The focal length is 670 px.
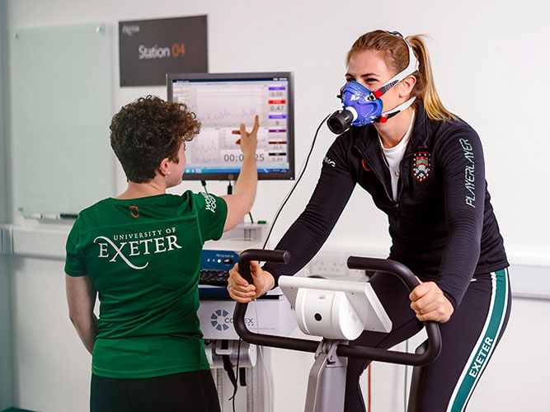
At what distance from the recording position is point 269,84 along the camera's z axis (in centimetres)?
224

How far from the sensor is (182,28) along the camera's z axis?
2911mm

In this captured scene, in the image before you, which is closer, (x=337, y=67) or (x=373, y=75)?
(x=373, y=75)

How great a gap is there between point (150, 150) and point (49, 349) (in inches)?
79.2

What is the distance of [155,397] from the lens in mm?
1689

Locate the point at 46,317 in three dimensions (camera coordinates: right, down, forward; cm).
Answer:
(-116, 57, 334)

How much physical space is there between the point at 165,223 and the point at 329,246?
45.3 inches

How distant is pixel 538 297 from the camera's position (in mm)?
2467

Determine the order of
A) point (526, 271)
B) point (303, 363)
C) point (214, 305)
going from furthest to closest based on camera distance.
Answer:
point (303, 363)
point (526, 271)
point (214, 305)

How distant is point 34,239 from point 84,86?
801mm

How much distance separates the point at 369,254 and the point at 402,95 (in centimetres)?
104

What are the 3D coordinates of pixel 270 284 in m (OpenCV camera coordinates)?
(-0.01, 0.18, 1.54)

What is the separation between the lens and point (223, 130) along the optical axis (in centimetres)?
229

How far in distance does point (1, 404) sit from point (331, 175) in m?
2.48

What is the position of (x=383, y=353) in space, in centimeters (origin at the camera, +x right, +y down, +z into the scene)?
(20, 27, 126)

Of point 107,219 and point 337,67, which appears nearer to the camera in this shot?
point 107,219

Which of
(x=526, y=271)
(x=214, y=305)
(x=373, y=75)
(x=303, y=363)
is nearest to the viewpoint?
(x=373, y=75)

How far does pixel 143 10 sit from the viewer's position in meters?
2.98

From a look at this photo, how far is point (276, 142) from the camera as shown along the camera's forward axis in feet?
7.46

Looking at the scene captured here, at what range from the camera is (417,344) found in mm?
2678

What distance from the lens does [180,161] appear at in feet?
5.97

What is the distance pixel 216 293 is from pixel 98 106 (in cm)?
151

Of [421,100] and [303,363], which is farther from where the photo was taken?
[303,363]
